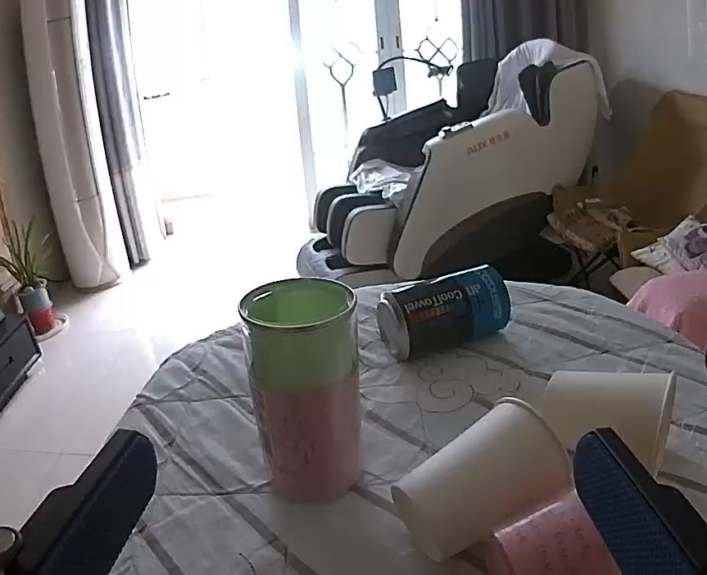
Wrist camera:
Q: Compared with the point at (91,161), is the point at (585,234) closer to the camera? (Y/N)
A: Y
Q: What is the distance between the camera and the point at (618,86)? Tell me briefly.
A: About 6.9 feet.
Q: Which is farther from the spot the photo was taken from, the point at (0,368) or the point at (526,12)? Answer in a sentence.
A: It's the point at (526,12).
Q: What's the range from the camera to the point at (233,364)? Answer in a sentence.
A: It's roughly 1.5 feet from the lens.
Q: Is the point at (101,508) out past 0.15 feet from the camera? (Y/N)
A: Y
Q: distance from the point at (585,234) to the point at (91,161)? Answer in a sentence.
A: It's about 7.4 feet.
